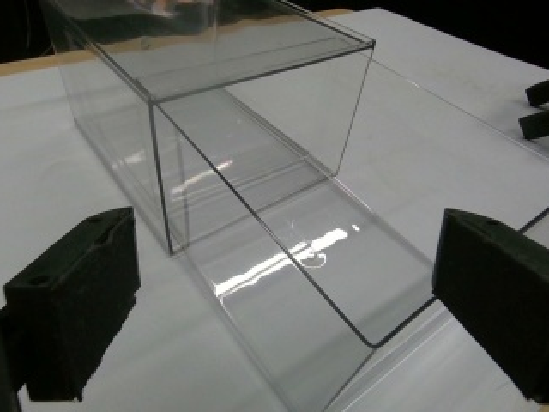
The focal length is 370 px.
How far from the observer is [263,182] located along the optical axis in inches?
11.82

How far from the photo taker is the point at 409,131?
15.19 inches

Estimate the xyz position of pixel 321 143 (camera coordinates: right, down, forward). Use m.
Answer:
(0.037, -0.050, 0.298)

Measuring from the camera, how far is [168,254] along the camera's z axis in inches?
9.46

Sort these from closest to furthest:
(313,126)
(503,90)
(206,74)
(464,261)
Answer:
(464,261) < (206,74) < (313,126) < (503,90)

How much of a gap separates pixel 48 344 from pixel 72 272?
1.3 centimetres

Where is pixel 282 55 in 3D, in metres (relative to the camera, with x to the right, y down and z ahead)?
(0.004, -0.088, 0.219)

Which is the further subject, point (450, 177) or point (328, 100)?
point (450, 177)

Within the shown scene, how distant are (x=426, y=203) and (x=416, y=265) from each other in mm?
69

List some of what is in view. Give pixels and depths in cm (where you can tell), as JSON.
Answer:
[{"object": "inner tray", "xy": [333, 258], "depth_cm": 25.6}, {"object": "sleeve-like shell", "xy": [230, 110]}]

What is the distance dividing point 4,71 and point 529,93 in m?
0.60

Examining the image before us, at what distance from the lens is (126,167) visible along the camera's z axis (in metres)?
0.24

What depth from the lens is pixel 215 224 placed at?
26.1 cm

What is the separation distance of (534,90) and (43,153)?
1.689 ft

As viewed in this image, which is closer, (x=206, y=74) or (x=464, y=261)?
(x=464, y=261)

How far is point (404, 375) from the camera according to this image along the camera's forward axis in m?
0.20

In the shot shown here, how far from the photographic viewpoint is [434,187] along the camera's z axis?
325 millimetres

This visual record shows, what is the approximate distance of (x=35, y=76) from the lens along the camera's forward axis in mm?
383
